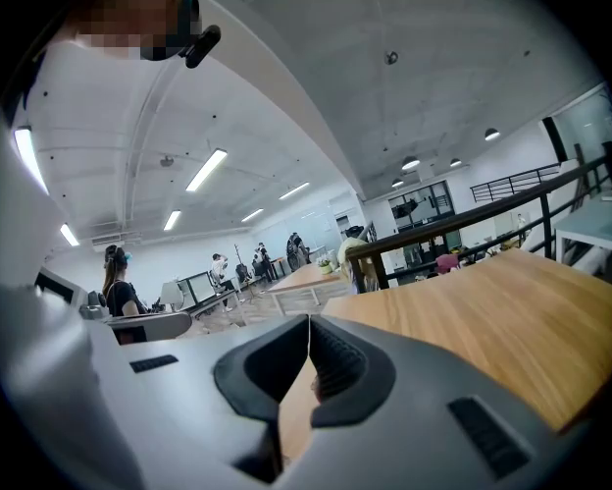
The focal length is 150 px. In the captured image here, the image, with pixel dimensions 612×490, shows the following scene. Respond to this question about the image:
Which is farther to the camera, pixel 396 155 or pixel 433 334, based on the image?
pixel 396 155

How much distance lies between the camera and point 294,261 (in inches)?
148.90

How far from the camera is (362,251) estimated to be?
872 millimetres

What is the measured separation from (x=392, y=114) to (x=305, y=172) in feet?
10.767

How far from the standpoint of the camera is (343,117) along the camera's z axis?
8.397 ft

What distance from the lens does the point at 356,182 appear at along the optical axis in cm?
354.1

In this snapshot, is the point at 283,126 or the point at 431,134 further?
the point at 431,134

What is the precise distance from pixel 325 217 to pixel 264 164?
2.732 m

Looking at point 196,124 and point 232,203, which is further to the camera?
point 232,203

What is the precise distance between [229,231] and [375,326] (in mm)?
6256

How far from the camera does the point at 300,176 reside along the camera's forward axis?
204.31 inches

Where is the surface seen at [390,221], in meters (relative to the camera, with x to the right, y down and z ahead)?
(3.677, -1.016, 5.796)

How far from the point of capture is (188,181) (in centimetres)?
310.3

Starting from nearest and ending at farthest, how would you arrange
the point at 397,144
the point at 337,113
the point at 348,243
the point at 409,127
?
the point at 348,243 → the point at 337,113 → the point at 409,127 → the point at 397,144

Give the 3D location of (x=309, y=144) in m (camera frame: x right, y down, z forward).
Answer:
(0.079, -2.777, 3.613)

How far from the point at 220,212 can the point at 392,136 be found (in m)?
6.777

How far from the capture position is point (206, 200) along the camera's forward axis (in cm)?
439.9

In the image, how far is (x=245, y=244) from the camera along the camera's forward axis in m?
6.033

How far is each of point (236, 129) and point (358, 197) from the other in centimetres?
443.8

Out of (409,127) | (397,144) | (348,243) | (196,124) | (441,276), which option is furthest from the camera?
(397,144)

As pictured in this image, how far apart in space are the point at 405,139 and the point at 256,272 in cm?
693.7

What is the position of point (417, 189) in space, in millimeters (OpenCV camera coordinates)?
(4801, -2413, 5190)

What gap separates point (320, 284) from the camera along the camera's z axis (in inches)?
54.57
